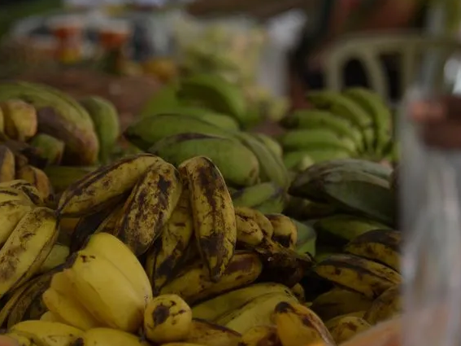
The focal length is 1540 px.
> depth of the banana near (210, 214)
about 165.6 centimeters
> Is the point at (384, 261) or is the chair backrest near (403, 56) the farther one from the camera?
the chair backrest near (403, 56)
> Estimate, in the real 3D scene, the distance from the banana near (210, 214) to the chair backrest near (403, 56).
about 246.7 centimeters
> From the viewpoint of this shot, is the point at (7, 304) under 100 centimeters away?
no
